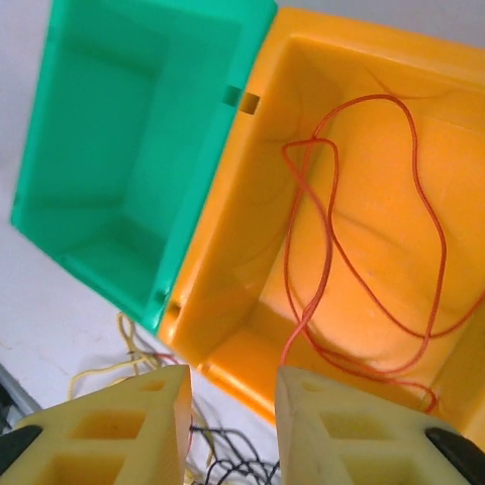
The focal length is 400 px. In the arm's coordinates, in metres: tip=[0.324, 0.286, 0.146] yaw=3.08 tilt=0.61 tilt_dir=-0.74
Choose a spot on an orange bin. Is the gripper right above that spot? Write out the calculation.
Orange bin: at (479, 105)
Spot straight below the gripper: (352, 286)
Offset right in the picture ≈ 0.050 m
Offset up in the picture ≈ 0.073 m
Picture right, in the arm's axes = (cos(yaw), sin(yaw)) = (cos(3.08), sin(3.08)) = (-0.998, 0.062)
Picture up, in the arm's axes = (-sin(yaw), cos(yaw)) = (-0.062, -0.998)
Move = offset right × picture right + offset up × picture up = 0.050 × (-0.998, 0.062) + 0.073 × (-0.062, -0.998) = (-0.054, -0.070) m
Target = tip + move = (0.324, 0.286) + (-0.054, -0.070) = (0.270, 0.216) m
Distance to move = √((-0.054)² + (-0.070)²) = 0.088 m
Lined up (within 0.02 m)? 0.088 ≥ 0.02, so no
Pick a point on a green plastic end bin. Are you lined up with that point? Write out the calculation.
Green plastic end bin: at (142, 80)
Spot straight below the gripper: (352, 286)
Offset right in the picture ≈ -0.129 m
Offset up in the picture ≈ 0.119 m
Picture right, in the arm's axes = (cos(yaw), sin(yaw)) = (cos(3.08), sin(3.08)) = (-0.998, 0.062)
Picture up, in the arm's axes = (-sin(yaw), cos(yaw)) = (-0.062, -0.998)
Move = offset right × picture right + offset up × picture up = -0.129 × (-0.998, 0.062) + 0.119 × (-0.062, -0.998) = (0.121, -0.127) m
Target = tip + move = (0.324, 0.286) + (0.121, -0.127) = (0.445, 0.159) m
Distance to move = √(0.121² + (-0.127)²) = 0.175 m
Lined up (within 0.02 m)? 0.175 ≥ 0.02, so no
